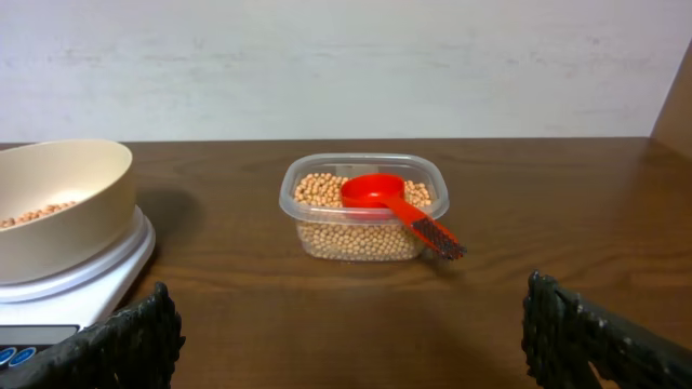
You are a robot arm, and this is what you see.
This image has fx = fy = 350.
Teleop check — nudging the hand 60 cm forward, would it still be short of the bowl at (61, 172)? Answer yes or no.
No
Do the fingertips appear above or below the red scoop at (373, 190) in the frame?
Below
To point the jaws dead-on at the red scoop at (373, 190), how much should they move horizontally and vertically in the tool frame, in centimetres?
right 2.9, down 7.4
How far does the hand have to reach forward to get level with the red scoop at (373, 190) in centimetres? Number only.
25.2
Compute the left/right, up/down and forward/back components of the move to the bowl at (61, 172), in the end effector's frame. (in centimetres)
left 29.5, down 6.0, forward 26.3
